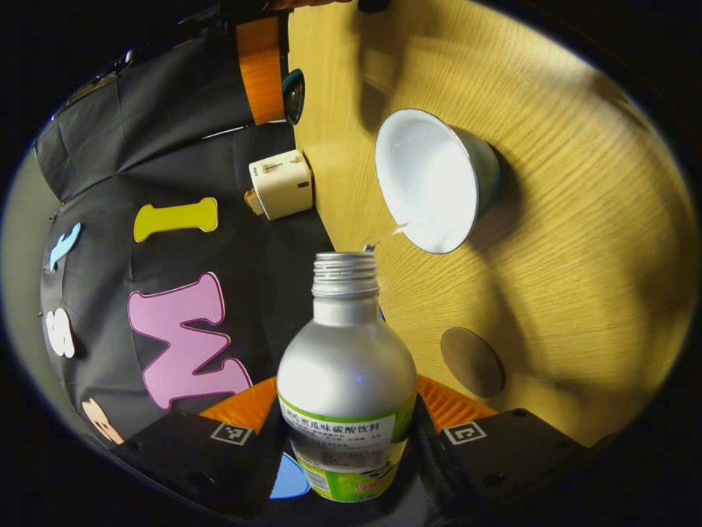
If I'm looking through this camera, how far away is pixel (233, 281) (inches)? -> I'd say 21 in.
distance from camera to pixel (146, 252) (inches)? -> 19 in.
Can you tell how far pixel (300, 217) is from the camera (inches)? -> Pixel (300, 217) sits about 25 in away.
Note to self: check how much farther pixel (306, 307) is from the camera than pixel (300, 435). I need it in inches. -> 18 in farther.
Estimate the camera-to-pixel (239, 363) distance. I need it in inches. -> I'd estimate 17 in.
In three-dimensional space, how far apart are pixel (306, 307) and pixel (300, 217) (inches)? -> Around 12 in.
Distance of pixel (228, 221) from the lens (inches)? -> About 23 in.
